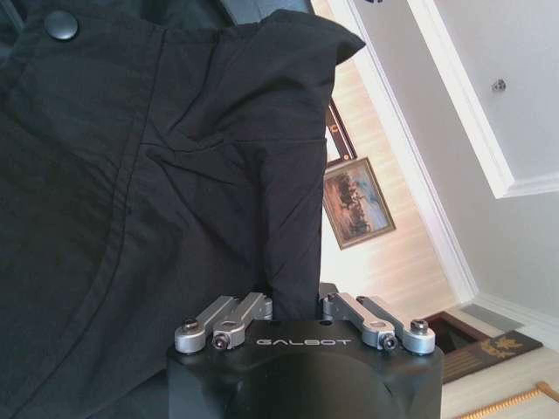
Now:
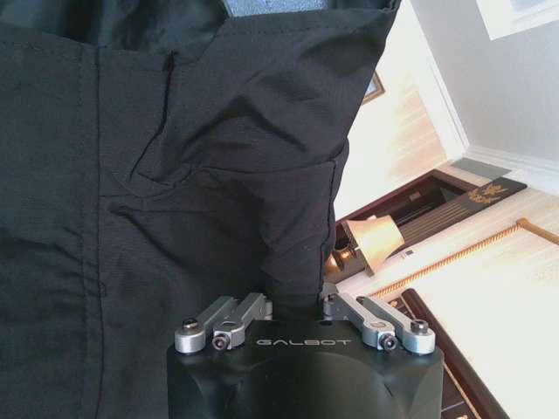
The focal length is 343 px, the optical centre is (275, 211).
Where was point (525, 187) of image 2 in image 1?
[540, 346]
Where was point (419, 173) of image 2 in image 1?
[427, 313]
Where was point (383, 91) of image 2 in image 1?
[393, 228]
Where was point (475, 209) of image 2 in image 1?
[489, 362]
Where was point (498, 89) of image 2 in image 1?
[504, 242]
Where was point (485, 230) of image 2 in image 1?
[501, 389]
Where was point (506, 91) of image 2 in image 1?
[512, 245]
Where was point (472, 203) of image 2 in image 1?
[485, 355]
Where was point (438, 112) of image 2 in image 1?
[447, 255]
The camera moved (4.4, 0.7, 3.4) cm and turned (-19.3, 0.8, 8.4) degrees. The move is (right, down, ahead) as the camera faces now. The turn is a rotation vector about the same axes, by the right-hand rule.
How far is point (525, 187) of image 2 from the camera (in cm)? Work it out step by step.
Same point in image 1: (540, 346)
Lens distortion: small
Corrected for the turn = (540, 346) rotated by (19.3, -0.8, -8.4) degrees = (527, 187)
Shift in x = 527 − 525 = 2 px, too small to triangulate
Depth by eye ≈ 241.5 cm
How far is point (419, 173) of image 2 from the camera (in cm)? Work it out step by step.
Same point in image 1: (427, 313)
Lens distortion: small
Corrected for the turn = (427, 313) rotated by (19.3, -0.8, -8.4) degrees = (421, 173)
Shift in x = 421 − 419 = 2 px, too small to triangulate
Depth by eye ≈ 362.1 cm
